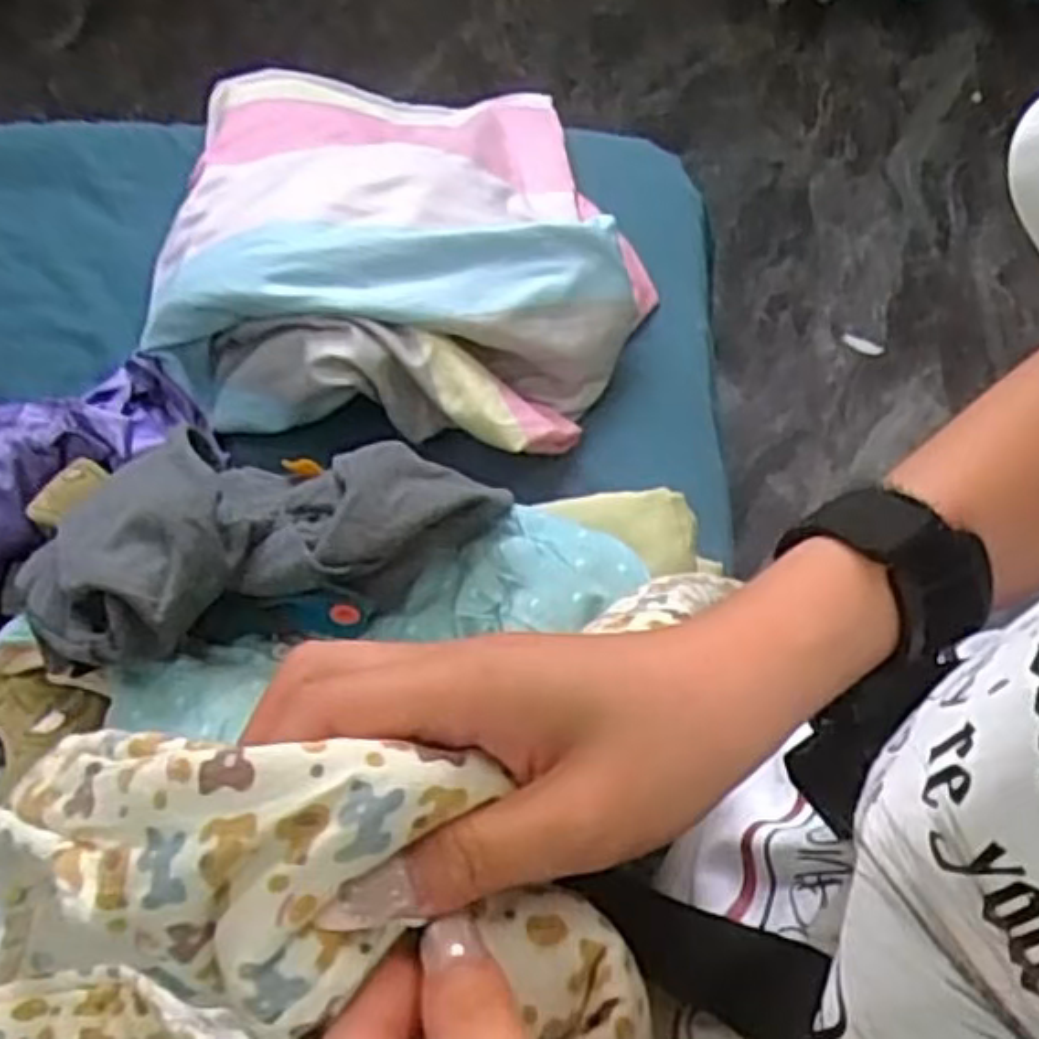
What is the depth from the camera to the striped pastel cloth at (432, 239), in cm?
94.6
